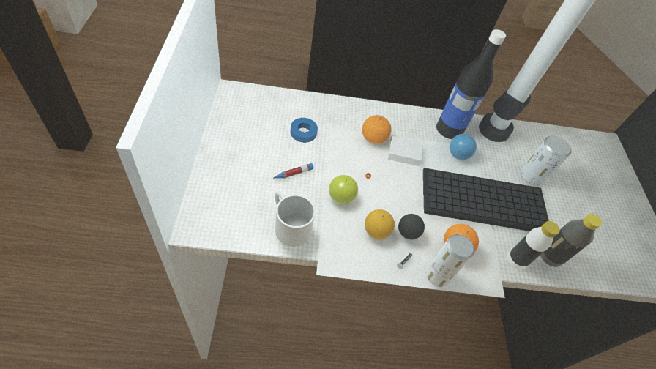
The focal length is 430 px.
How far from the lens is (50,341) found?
150.5 centimetres

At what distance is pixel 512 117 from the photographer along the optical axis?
108.8 cm

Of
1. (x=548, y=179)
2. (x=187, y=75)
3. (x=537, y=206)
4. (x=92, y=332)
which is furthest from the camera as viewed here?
(x=92, y=332)

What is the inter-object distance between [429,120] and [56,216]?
1566mm

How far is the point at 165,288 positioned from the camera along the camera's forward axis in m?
1.668

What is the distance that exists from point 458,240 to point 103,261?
1.461 meters

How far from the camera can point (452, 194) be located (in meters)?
1.018

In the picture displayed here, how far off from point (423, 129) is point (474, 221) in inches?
11.77

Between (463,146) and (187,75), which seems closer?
(187,75)

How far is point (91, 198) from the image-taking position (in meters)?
1.856

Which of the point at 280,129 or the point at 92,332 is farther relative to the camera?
the point at 92,332

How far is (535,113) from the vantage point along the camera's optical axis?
101.83 inches

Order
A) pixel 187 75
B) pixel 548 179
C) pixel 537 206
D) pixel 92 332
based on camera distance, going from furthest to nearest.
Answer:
pixel 92 332 → pixel 548 179 → pixel 537 206 → pixel 187 75

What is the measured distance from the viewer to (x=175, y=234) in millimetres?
882

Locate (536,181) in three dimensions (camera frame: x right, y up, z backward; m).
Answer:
(0.523, 0.008, -1.076)

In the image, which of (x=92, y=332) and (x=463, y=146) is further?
(x=92, y=332)

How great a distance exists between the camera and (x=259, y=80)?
8.000ft

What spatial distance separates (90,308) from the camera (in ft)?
5.209

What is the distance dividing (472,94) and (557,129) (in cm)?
38.0

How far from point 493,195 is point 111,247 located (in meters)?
1.478

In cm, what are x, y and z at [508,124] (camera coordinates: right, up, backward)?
(48.1, 15.9, -114.3)

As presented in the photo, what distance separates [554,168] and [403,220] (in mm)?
418

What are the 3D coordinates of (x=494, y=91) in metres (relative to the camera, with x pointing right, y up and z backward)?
(1.034, 0.575, -2.660)
